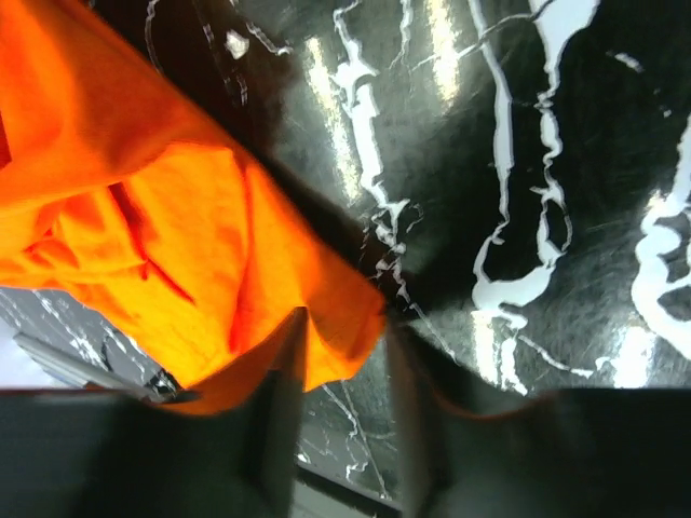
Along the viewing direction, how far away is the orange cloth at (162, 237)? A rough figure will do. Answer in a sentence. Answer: The z-distance from the camera to the orange cloth at (162, 237) is 173 millimeters.
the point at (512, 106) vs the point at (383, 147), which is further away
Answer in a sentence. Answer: Of the point at (512, 106) and the point at (383, 147), the more remote from the camera is the point at (383, 147).
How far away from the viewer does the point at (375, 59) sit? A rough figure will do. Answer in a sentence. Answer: The point at (375, 59) appears at a camera distance of 98 millimeters.
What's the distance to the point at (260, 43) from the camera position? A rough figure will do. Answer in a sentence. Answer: Judging by eye, the point at (260, 43) is 111 millimeters from the camera.
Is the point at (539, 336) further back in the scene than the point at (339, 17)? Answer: Yes
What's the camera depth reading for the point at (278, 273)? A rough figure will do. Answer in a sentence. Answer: The distance between the camera and the point at (278, 273) comes out to 150 millimeters.
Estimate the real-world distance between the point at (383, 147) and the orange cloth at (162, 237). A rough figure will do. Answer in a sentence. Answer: The vector from the point at (383, 147) to the orange cloth at (162, 237) has a length of 108 millimeters.
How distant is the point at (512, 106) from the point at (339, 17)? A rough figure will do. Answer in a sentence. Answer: The distance from the point at (339, 17) to the point at (512, 106) is 44 millimeters.
